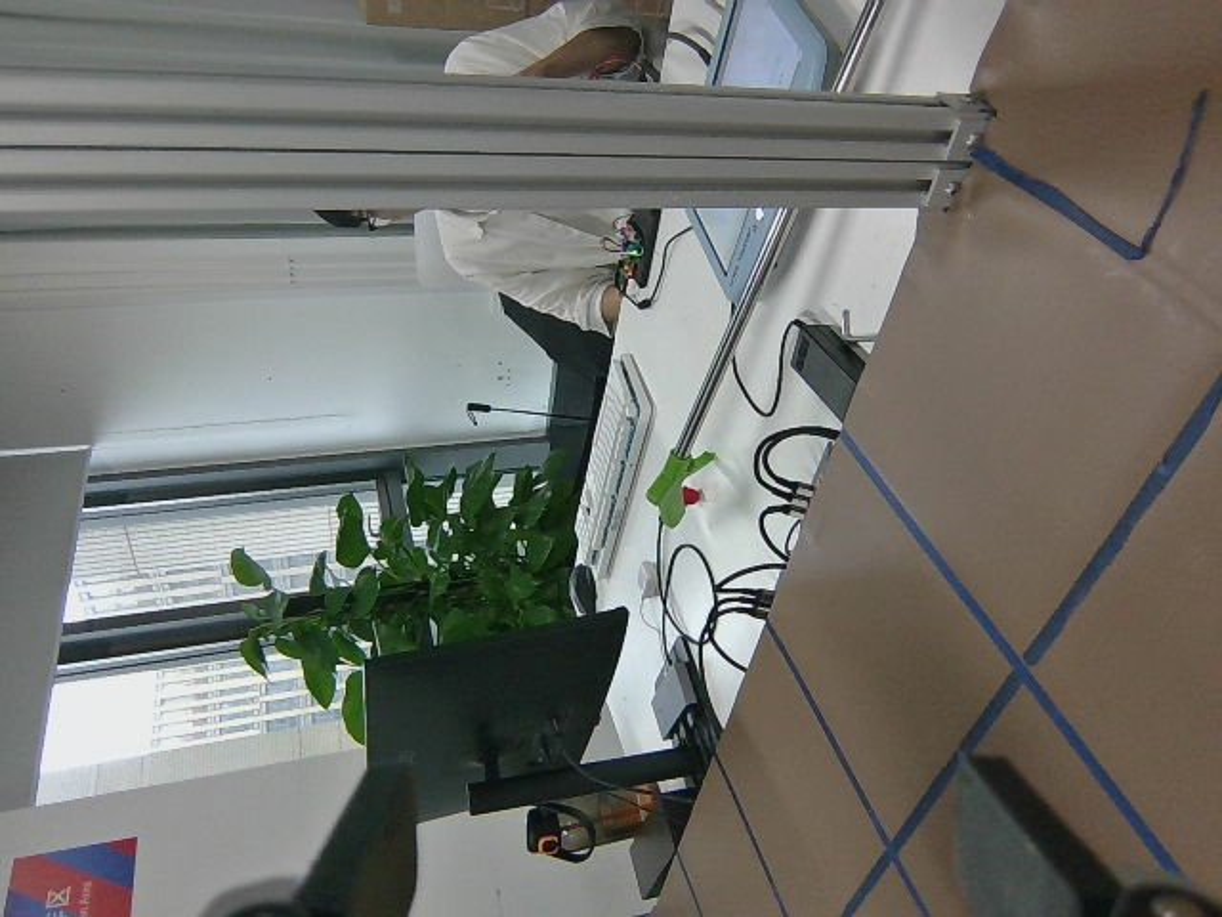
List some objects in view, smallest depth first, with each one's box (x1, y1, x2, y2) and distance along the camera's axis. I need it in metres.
- aluminum profile beam: [0, 67, 987, 214], 0.390 m
- black power adapter: [790, 323, 865, 422], 0.805 m
- blue laptop: [689, 0, 840, 306], 0.865 m
- metal rod: [674, 0, 884, 457], 0.990 m
- black computer monitor: [365, 609, 628, 821], 1.133 m
- metal rod: [468, 747, 699, 814], 1.209 m
- white keyboard: [577, 353, 653, 577], 1.349 m

